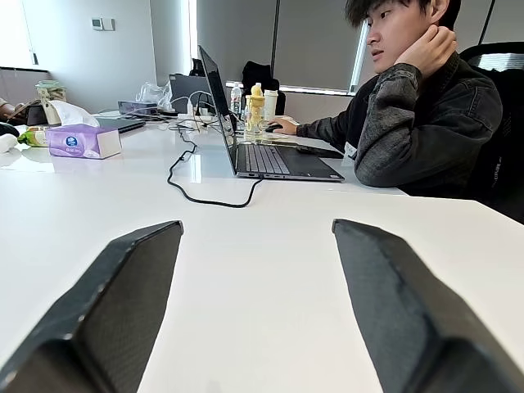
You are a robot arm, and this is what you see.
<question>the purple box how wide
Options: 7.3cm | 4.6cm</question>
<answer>7.3cm</answer>
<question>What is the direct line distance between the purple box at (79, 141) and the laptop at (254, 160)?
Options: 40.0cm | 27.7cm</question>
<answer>40.0cm</answer>
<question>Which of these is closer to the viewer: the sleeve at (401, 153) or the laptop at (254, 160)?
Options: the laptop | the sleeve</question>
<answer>the sleeve</answer>
